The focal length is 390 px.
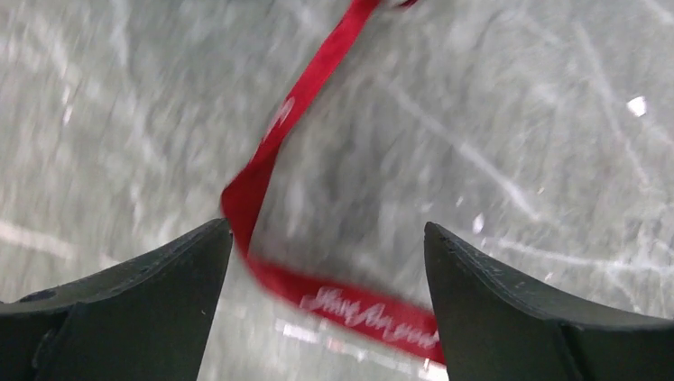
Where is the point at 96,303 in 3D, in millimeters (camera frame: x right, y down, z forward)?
(-45, 21, 73)

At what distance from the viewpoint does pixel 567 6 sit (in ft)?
0.673

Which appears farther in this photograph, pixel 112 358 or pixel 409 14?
pixel 409 14

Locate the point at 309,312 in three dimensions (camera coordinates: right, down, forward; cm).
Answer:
(-1.5, 6.4, 20.5)

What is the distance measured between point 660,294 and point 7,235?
0.350m

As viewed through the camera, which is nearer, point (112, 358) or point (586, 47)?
point (112, 358)

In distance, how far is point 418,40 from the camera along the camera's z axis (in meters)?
0.206

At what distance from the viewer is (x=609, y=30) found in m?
0.205

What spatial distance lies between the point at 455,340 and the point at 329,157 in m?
0.122

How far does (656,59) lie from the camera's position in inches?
8.03

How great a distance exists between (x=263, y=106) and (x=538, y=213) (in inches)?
6.16

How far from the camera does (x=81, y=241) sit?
20.8 cm

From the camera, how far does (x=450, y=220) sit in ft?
0.674

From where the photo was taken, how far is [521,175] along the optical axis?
0.205 metres

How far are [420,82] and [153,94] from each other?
0.143 meters

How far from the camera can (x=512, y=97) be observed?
0.673 ft

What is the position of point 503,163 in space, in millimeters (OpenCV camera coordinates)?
(88, -14, 205)

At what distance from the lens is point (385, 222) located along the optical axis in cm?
20.6

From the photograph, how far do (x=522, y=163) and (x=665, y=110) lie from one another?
0.083 metres

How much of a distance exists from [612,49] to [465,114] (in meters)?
0.088
